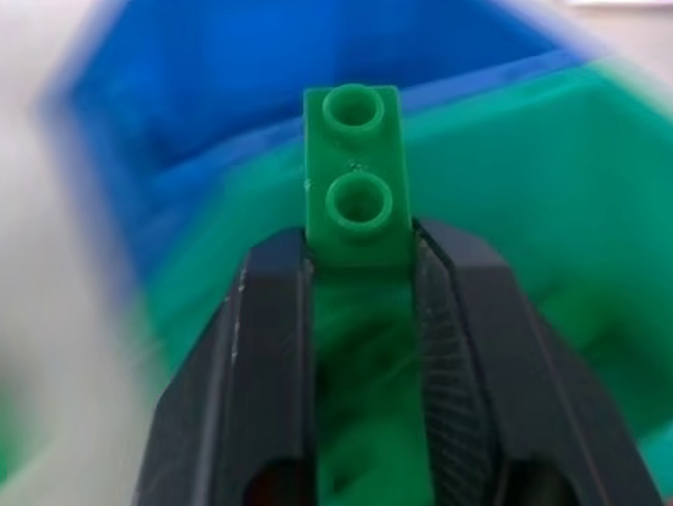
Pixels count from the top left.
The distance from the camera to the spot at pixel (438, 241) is 8.5 centimetres.
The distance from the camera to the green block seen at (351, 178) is 9.7 centimetres.
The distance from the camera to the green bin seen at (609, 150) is 23.0 centimetres.
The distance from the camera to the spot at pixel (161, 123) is 27.9 centimetres.
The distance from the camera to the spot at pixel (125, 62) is 25.9 centimetres.
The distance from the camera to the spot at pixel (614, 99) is 22.4 centimetres.
